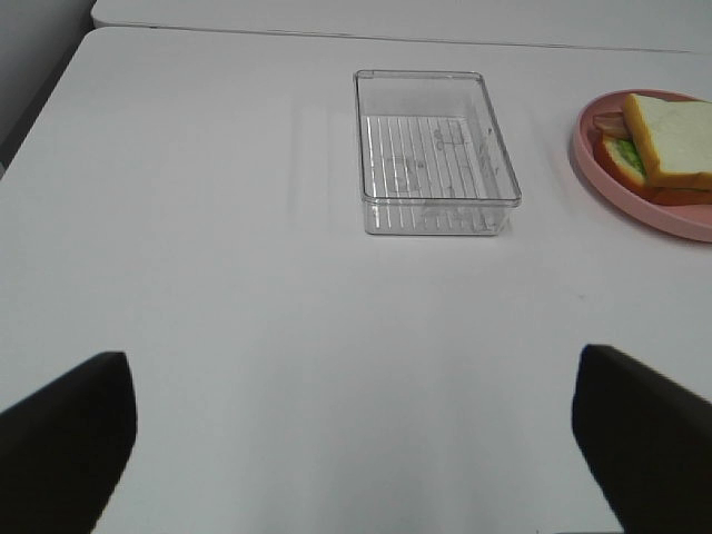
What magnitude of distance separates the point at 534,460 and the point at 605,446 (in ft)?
0.893

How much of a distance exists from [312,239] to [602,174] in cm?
27.5

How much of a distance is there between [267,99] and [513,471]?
1.431 ft

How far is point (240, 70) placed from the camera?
0.632 meters

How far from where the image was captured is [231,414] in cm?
36.3

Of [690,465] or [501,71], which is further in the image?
[501,71]

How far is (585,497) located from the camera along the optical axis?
341 mm

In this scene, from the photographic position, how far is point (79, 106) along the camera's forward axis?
573 mm

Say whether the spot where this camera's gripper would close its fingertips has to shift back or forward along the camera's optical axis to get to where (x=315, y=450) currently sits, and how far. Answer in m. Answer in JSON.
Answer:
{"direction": "forward", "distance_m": 0.230}

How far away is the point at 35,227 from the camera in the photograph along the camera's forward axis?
46.0cm

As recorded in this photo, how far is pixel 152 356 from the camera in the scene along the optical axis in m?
0.388

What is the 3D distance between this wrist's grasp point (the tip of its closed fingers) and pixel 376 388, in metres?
0.269

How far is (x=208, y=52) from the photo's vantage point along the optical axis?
2.141 ft

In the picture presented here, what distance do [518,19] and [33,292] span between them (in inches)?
26.15

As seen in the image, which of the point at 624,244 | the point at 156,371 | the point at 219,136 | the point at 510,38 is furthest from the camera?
the point at 510,38

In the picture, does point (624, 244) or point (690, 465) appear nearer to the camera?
point (690, 465)

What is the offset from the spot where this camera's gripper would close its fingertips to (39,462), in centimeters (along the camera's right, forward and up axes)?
(-4.9, -3.4, -0.3)

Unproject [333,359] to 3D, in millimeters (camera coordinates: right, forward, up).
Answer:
(-15, 394, -84)

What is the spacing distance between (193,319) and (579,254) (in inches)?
12.76

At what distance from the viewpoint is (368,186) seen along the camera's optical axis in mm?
515

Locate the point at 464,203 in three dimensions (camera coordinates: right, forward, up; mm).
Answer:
(91, 450, 33)

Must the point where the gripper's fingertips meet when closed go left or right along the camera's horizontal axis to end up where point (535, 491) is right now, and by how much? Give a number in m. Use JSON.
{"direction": "right", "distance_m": 0.112}

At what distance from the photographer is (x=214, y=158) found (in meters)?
0.530

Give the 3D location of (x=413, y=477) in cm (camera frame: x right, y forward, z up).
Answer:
(3.7, 34.2, -14.6)

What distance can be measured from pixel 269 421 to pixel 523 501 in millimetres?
165

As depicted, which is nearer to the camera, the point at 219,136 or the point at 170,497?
the point at 170,497

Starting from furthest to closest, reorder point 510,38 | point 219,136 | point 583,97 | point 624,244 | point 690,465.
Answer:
point 510,38 > point 583,97 > point 219,136 > point 624,244 > point 690,465
